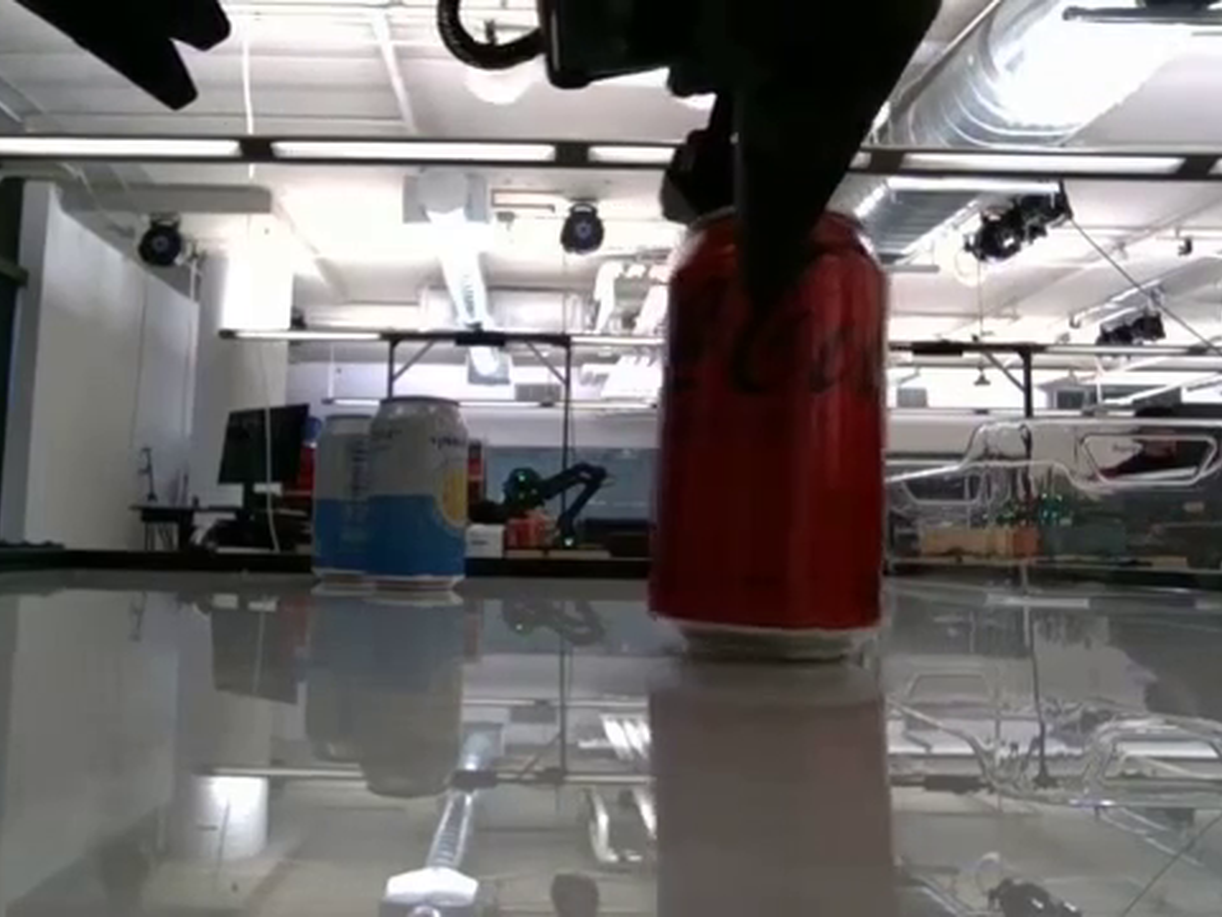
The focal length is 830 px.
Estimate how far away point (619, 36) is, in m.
0.278
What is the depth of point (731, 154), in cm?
30.5
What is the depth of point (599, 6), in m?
0.263
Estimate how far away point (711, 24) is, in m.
0.222
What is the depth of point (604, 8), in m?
0.264
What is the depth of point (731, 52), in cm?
22.1
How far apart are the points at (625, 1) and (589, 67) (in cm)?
3.2
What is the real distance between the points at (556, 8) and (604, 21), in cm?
2.0
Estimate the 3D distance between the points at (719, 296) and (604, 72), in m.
0.091
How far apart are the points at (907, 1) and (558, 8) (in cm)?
10.4
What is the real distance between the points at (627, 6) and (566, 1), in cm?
2.3
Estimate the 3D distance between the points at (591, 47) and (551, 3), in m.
0.026
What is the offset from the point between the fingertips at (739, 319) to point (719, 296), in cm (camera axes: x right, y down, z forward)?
0.1, -1.3, 3.1
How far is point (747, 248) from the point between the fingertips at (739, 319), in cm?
3.5
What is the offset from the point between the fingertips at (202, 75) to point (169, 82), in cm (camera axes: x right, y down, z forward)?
-2.3, -0.9, 2.6
